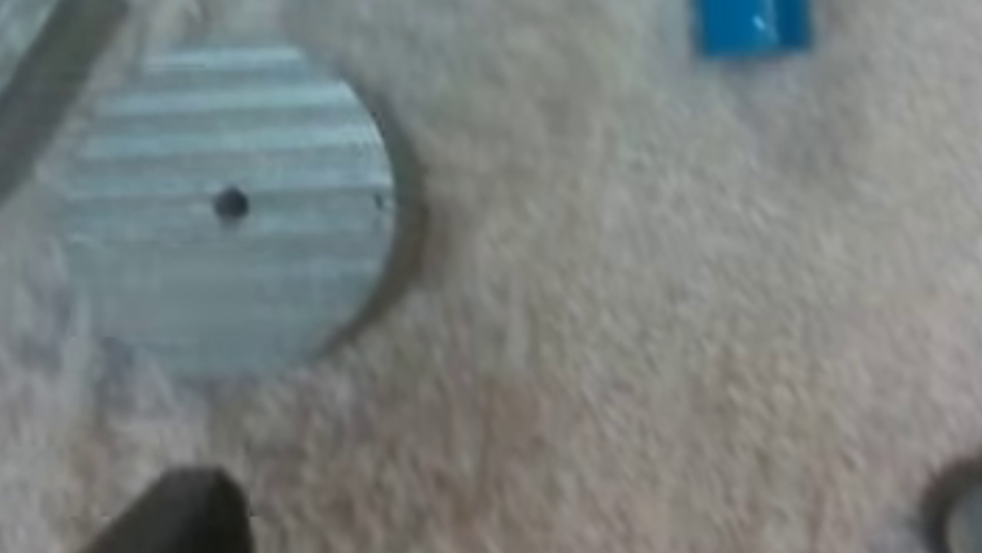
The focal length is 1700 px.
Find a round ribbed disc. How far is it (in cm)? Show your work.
Position in the image: (234, 206)
Endpoints: (68, 251), (395, 169)
Span in pixels = √((395 − 68)² + (251 − 169)²) = 337 px
Actual span ≈ 4.9 cm
Depth = focal length × actual span ÷ span in pixels = 1700 × 4.9 ÷ 337 = 24.7 cm
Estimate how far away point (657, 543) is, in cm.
26.6
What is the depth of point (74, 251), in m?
0.250
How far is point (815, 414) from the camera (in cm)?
26.7
